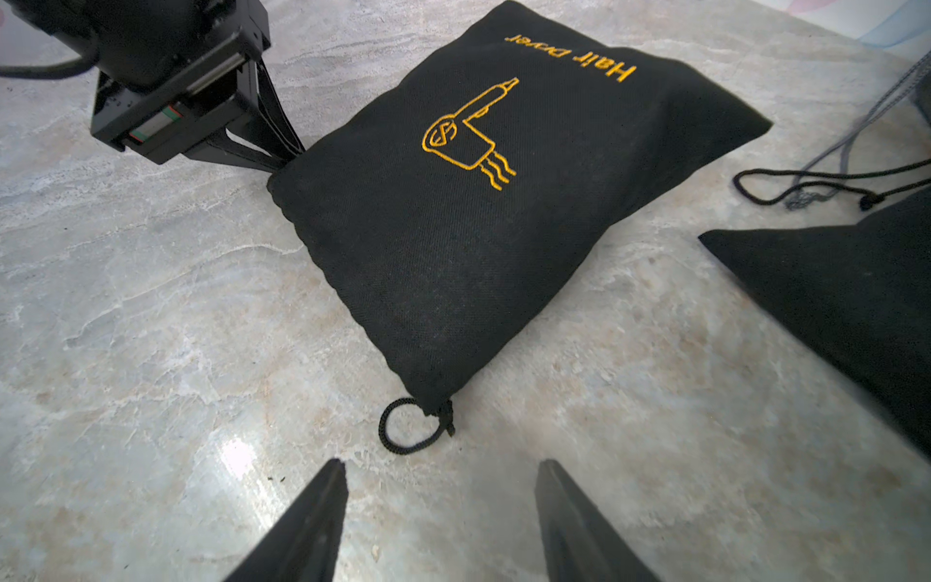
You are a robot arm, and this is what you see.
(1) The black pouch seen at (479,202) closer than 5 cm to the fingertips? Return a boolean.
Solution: False
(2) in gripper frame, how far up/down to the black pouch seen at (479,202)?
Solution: Up by 5.0 cm
